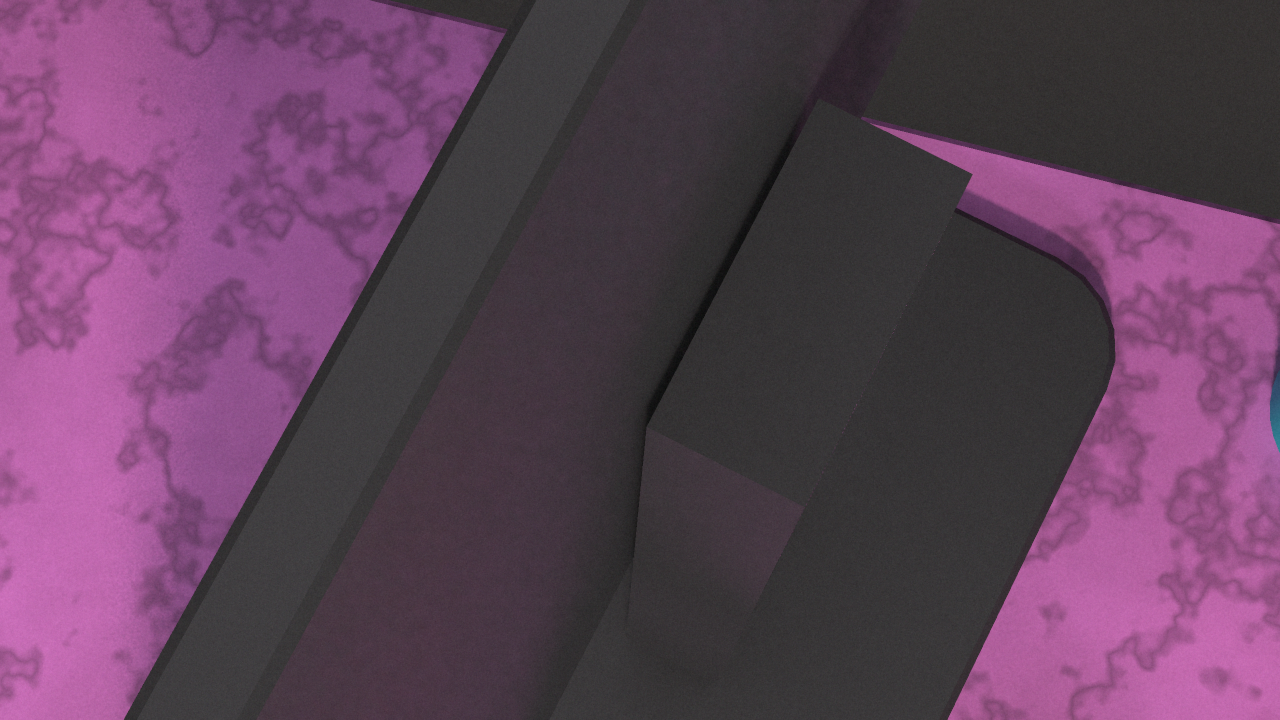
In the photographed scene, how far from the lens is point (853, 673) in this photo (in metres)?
0.618

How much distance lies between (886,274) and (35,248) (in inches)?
13.61

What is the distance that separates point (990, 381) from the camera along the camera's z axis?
63.4 cm

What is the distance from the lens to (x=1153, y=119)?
1095 mm

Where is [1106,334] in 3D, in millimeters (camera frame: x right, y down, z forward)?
(118, -6, 638)

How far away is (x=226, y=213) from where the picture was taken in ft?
2.136

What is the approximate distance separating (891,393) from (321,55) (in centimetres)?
17.4

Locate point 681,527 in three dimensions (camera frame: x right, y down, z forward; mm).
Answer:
(7, 28, 422)

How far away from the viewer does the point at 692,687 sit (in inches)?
24.27

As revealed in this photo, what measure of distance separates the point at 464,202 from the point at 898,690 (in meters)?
0.455

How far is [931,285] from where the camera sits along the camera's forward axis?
2.099 ft

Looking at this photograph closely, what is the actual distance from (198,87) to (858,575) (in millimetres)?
214

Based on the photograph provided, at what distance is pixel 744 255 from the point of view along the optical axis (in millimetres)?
361

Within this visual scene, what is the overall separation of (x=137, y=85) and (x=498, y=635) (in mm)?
381

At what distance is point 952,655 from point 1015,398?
0.220 feet

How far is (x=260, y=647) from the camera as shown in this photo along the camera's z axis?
0.171 m

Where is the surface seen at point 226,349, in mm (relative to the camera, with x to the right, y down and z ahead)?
(-106, -3, 643)

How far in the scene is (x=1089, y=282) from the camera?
2.135ft
